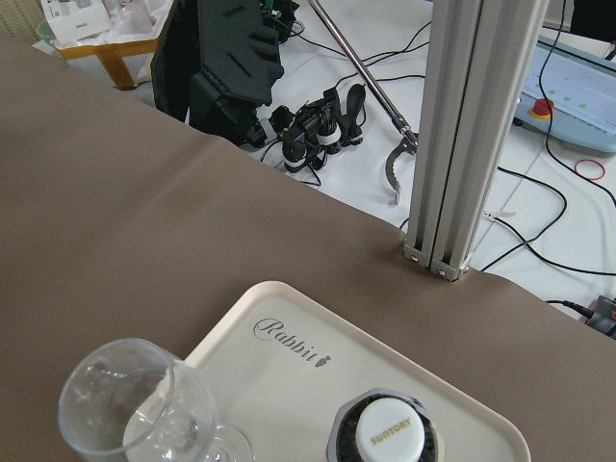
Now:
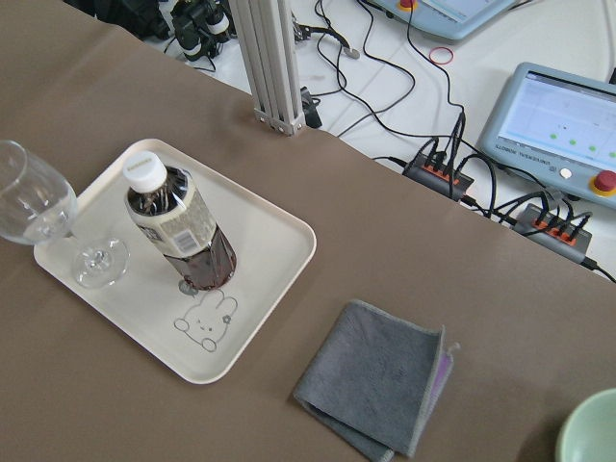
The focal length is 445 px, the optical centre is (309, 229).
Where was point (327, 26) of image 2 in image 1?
hidden
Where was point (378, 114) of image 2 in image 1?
[530, 241]
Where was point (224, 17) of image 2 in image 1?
[337, 128]
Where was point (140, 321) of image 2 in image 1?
out of view
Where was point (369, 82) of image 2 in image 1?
[507, 199]
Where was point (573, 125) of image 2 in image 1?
out of view
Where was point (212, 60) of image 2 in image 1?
[315, 171]
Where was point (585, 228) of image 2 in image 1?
out of view
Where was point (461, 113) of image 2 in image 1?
out of view
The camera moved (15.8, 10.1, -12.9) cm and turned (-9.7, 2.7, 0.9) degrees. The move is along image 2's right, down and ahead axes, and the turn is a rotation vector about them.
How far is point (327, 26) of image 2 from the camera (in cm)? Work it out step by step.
In image 1: hidden, so can't triangulate
Depth ≈ 86.8 cm
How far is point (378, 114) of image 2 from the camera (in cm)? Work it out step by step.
In image 1: (530, 241)
Lens distortion: small
Without the rotation = (530, 241) rotated by (9.7, -2.7, -0.9) degrees = (506, 162)
Parallax in x = 506 - 378 = 128 px
Pixels from centre = 506 - 309 = 197 px
Depth = (focal length × move right - pixels from centre × move ahead) / parallax = (445 × 15.8 - 197 × (-12.9)) / 128 = (7031 - (-2541.3)) / 128 = 9572.3 / 128 = 74.8 cm
